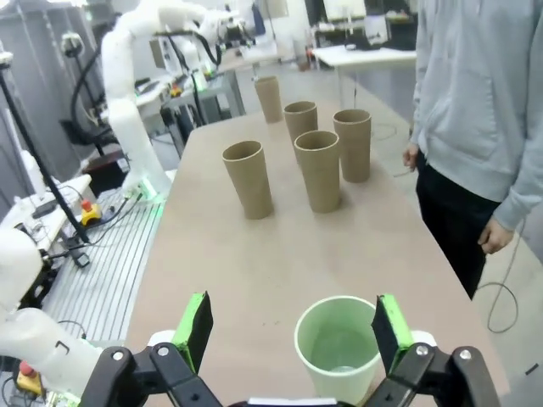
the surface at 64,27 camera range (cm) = 354.9
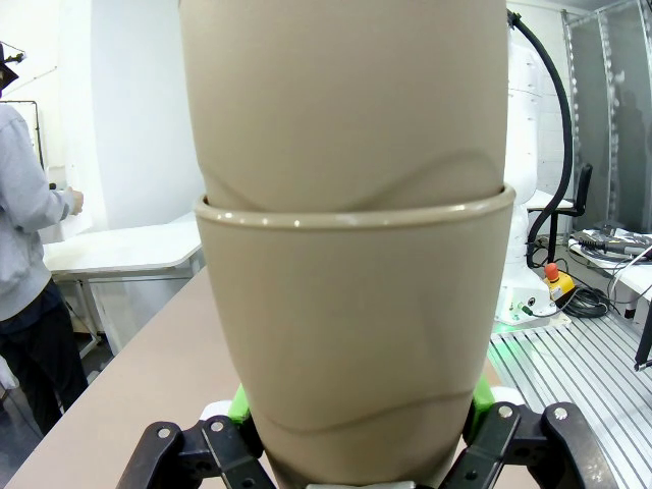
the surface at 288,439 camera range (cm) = 8.7
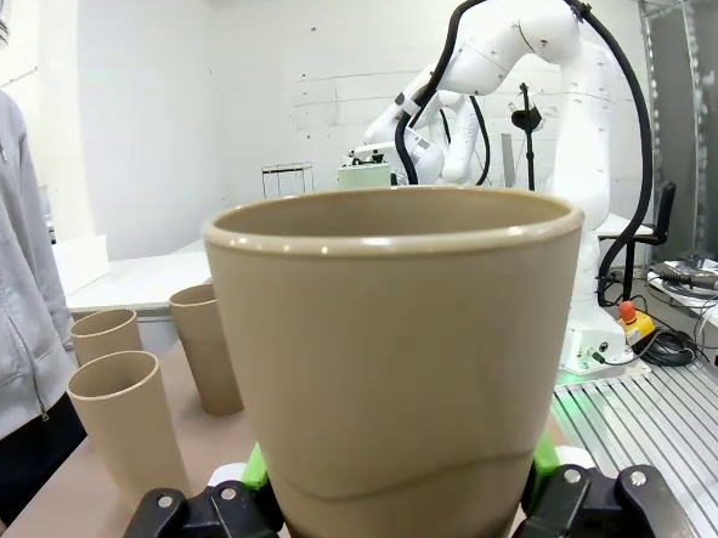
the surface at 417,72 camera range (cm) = 332.9
